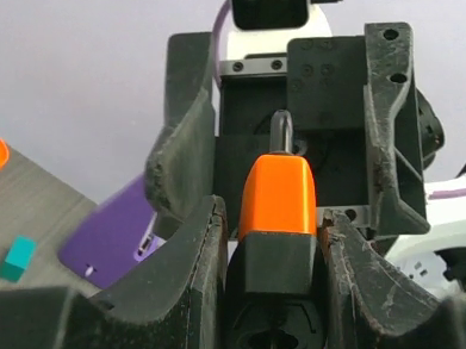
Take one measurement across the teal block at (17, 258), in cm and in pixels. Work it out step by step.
True size ≈ 5.3 cm
Edges: (7, 279), (28, 238)
Size in pixels = √((28 - 7)² + (279 - 238)²) = 46 px
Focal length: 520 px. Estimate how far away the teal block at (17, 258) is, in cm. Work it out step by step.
Distance = focal length · true size / size in pixels = 520 · 5.3 / 46 = 59.9 cm
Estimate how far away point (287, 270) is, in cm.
10.8
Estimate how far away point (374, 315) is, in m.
0.070
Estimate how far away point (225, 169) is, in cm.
23.9
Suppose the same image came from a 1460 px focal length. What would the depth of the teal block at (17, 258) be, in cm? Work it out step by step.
Distance = focal length · true size / size in pixels = 1460 · 5.3 / 46 = 168.2 cm
